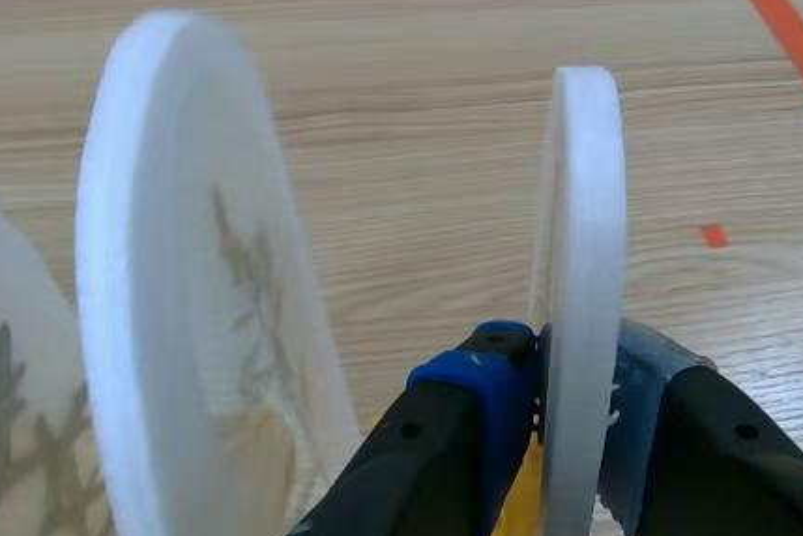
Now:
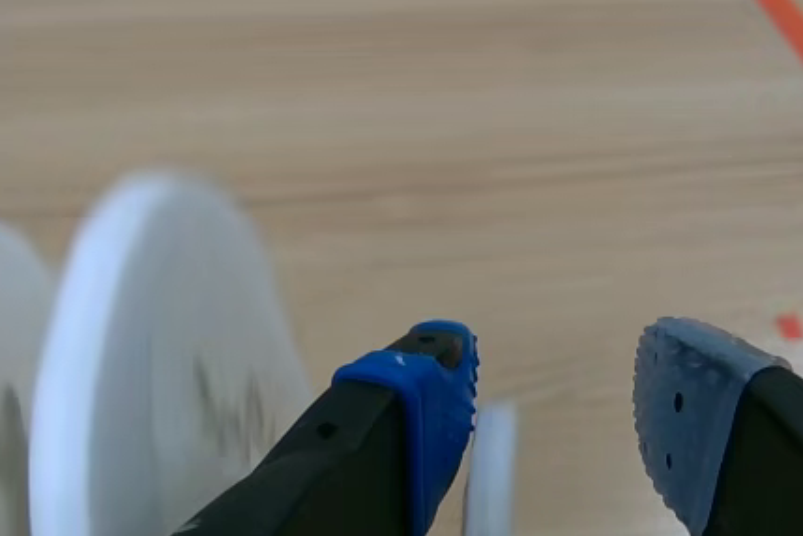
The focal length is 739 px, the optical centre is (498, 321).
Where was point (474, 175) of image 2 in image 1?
[413, 95]
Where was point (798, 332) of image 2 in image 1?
[722, 241]
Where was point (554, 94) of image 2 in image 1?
[494, 16]
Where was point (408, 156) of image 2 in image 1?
[347, 77]
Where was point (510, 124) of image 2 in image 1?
[448, 46]
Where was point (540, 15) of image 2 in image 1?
out of view
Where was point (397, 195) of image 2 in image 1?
[336, 115]
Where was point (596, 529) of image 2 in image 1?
hidden
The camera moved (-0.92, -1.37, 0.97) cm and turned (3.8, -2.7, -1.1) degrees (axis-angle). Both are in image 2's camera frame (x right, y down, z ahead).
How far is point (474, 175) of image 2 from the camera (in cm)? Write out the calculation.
Match in image 1: (413, 95)
Lens distortion: small
Corrected for the turn = (413, 95) rotated by (-3.8, 2.7, 1.1) degrees = (453, 147)
Shift in y = 147 - 175 = -28 px
Pixels from centre = 147 - 321 = -174 px
Depth = (focal length · move down - pixels from centre · move ahead) / shift = (739 · (-1.37) - (-174) · 0.97) / (-28) = (-1012.43 - (-168.78)) / (-28) = -843.65 / (-28) = 30.1 cm
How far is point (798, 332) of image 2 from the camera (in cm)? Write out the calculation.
Match in image 1: (722, 241)
Lens distortion: small
Corrected for the turn = (722, 241) rotated by (-3.8, 2.7, 1.1) degrees = (760, 294)
Shift in x = 760 - 798 = -38 px
Pixels from centre = 760 - 498 = 262 px
Depth = (focal length · move right - pixels from centre · move ahead) / shift = (739 · (-0.92) - 262 · 0.97) / (-38) = (-679.88 - 254.14) / (-38) = -934.02 / (-38) = 24.6 cm
